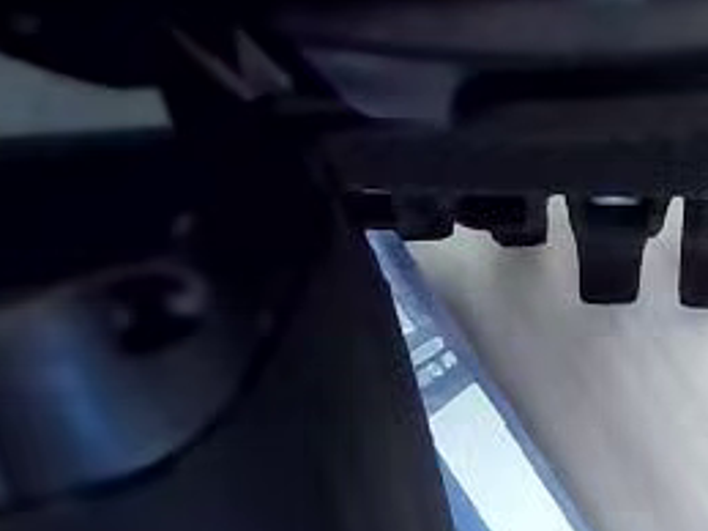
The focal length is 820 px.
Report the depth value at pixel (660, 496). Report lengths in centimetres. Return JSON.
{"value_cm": 17.9}

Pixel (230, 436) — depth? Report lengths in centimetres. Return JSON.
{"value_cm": 5.3}

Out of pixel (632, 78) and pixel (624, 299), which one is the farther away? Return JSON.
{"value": "pixel (624, 299)"}

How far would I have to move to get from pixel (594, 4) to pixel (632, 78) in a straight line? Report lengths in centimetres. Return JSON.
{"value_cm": 0.7}

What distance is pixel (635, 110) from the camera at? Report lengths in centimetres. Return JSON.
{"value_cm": 6.1}

